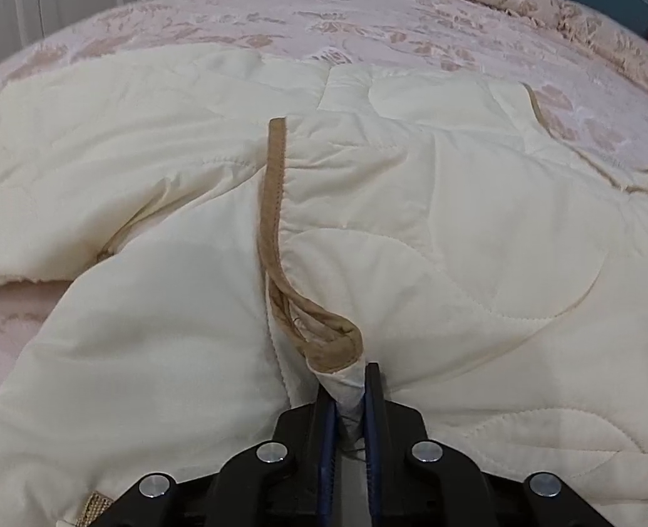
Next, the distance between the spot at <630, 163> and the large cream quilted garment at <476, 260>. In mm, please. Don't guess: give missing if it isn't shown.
338 mm.
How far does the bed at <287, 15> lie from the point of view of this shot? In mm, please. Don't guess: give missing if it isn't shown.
425 mm.
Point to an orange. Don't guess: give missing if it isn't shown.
missing
